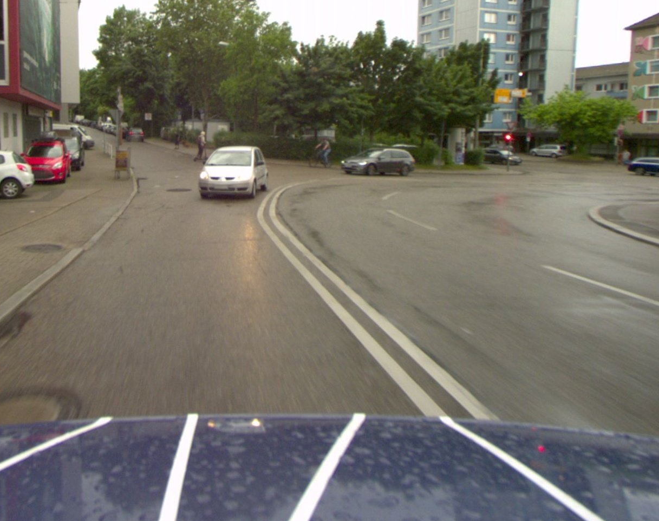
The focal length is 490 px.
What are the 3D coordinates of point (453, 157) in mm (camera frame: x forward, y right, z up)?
(41799, 9082, 8165)

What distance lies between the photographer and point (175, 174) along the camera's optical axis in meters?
22.9

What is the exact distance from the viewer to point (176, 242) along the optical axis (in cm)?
851

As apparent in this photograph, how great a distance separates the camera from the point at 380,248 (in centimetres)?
848

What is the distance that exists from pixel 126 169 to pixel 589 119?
2284 inches

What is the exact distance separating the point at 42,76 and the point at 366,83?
80.4 ft

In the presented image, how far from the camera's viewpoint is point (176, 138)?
168 ft

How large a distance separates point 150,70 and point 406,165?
40601 mm

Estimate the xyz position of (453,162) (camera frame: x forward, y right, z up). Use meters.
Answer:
(41.18, 8.92, 7.66)

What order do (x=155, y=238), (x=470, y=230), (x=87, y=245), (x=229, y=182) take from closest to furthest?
1. (x=87, y=245)
2. (x=155, y=238)
3. (x=470, y=230)
4. (x=229, y=182)

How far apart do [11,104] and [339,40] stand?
22.6m

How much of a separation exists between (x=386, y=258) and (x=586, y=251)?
370 cm

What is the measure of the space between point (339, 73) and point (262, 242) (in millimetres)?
28558

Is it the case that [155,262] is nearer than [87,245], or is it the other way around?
[155,262]

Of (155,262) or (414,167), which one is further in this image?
(414,167)

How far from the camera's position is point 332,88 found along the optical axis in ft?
110

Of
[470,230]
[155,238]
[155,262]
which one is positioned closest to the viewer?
[155,262]

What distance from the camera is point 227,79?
35.4 meters

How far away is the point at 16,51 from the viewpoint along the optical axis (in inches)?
505

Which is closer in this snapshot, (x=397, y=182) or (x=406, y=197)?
(x=406, y=197)

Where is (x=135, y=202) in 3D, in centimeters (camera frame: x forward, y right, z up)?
(1419, -593, 166)

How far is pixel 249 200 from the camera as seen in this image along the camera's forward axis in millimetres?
14626

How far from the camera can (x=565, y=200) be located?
20192 mm
